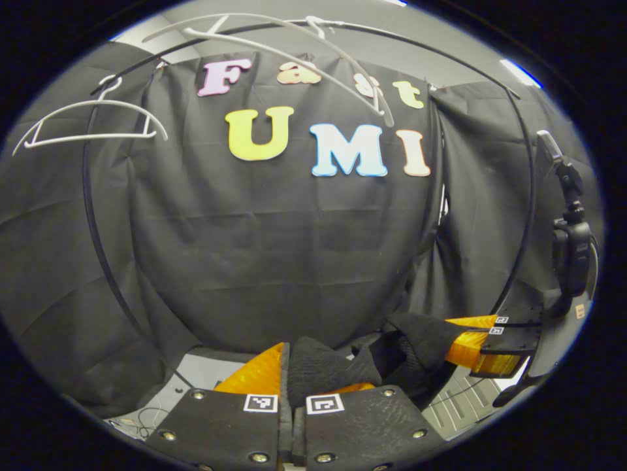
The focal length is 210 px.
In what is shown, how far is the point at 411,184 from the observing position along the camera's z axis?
3.453 ft

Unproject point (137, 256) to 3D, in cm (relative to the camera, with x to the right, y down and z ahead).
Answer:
(-92.2, 12.2, 80.9)

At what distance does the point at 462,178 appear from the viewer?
84.9cm

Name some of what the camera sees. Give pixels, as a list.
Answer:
- black rail (93, 215)
- black knit garment (332, 369)

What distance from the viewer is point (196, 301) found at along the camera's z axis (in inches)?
38.01

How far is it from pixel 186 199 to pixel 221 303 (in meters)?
0.65

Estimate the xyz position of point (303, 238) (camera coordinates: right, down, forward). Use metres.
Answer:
(-0.048, 0.016, 1.001)

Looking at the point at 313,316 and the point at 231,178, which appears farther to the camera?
the point at 313,316

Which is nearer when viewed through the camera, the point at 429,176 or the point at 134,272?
the point at 134,272

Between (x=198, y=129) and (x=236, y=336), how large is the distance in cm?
137.0

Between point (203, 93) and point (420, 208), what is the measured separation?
1416 millimetres

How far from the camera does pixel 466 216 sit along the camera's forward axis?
84.8 centimetres

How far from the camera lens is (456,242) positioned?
0.89 m

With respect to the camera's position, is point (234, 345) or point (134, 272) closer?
point (134, 272)

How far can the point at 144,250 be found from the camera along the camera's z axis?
0.82 metres

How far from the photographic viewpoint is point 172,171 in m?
0.81

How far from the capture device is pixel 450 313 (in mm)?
904

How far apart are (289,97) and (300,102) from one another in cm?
7.0
